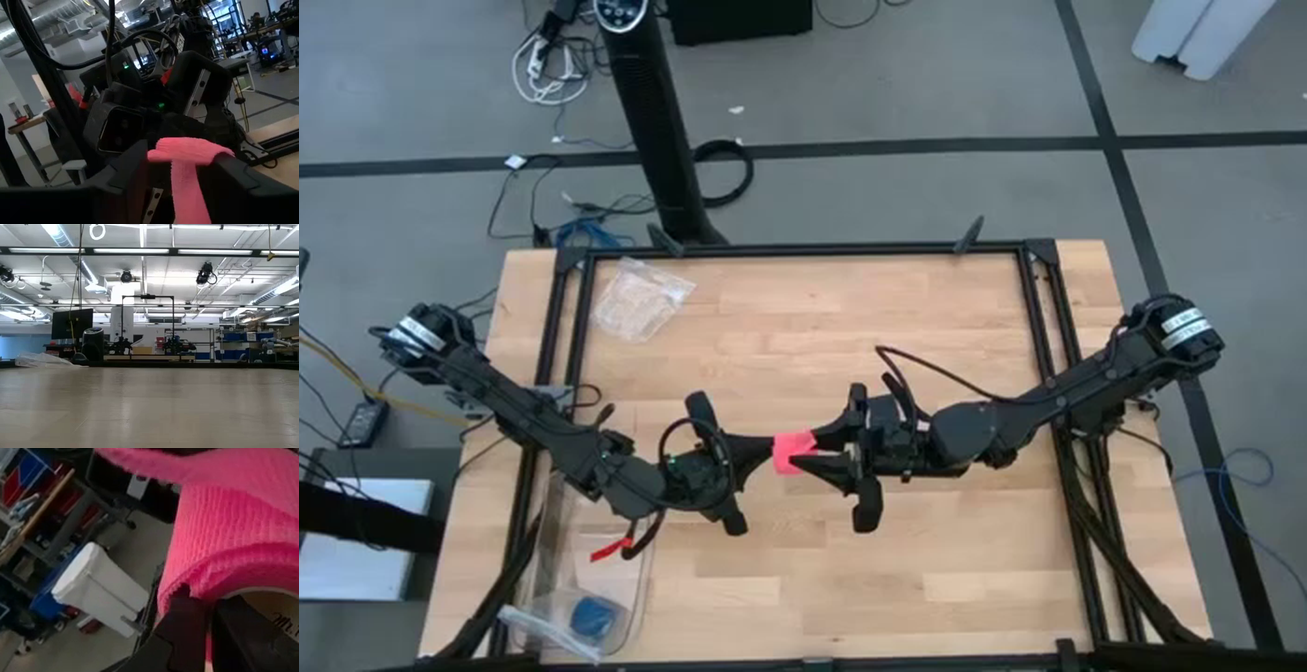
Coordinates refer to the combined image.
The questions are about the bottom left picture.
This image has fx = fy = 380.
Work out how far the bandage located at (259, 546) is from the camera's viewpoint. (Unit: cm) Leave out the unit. 9.4
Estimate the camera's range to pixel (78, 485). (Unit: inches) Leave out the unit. 169.6
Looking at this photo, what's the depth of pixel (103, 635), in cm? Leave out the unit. 310.1
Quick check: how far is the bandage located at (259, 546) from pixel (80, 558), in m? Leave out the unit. 2.571
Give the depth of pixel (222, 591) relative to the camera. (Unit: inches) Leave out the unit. 3.8
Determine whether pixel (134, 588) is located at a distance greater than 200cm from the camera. yes
